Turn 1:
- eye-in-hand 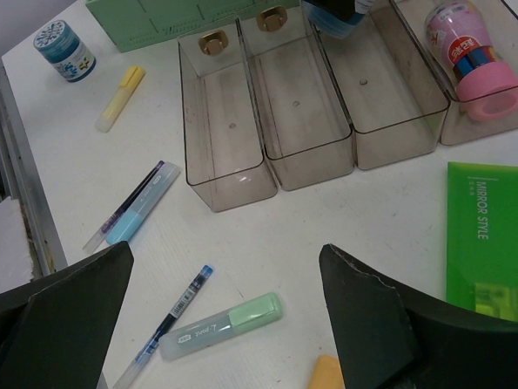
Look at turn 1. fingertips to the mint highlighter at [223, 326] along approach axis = 3 cm.
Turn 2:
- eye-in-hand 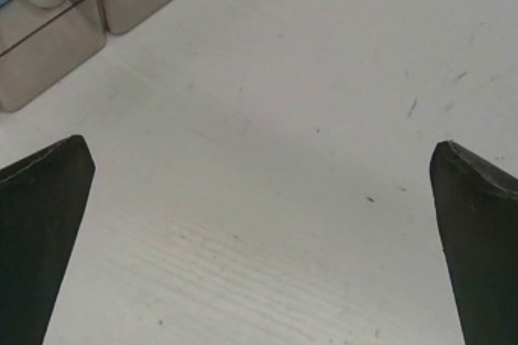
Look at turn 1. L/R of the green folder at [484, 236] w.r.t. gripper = Right.
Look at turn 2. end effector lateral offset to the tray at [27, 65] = Left by 13 cm.
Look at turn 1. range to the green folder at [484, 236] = 27 cm.
